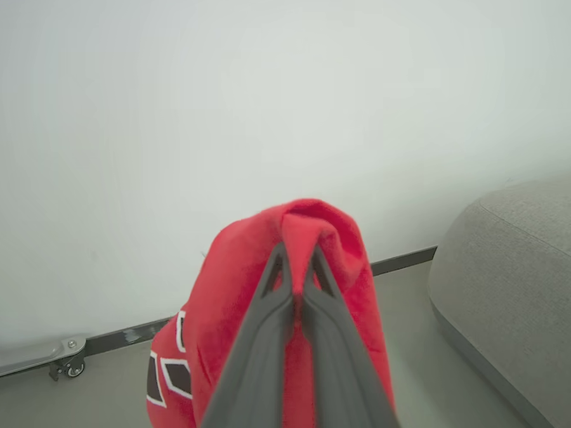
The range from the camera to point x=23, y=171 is 52.3 cm.
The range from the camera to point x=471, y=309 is 51.5 cm.
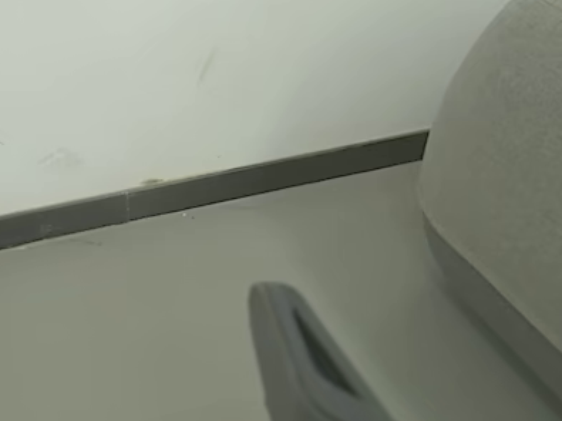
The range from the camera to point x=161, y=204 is 91.5 cm.
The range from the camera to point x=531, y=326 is 65.7 cm.
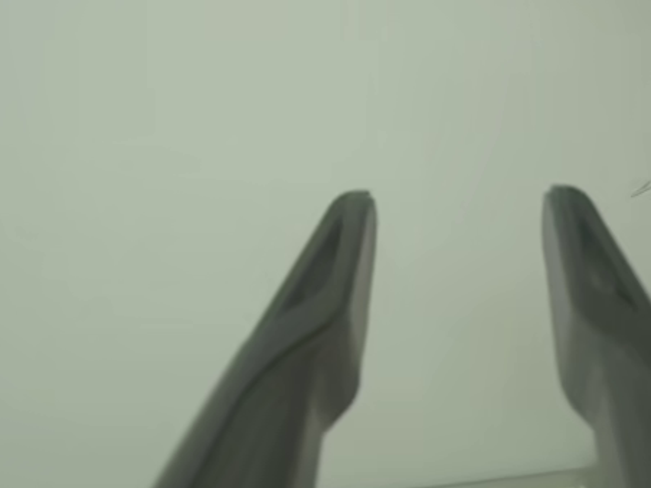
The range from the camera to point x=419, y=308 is 90.1 cm.
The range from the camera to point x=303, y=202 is 82.1 cm.
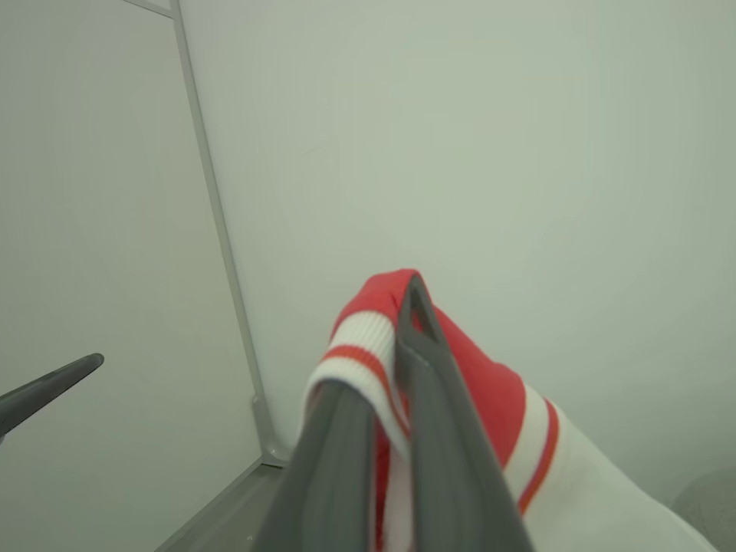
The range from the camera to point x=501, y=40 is 62.8 cm.
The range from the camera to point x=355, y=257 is 86.3 cm.
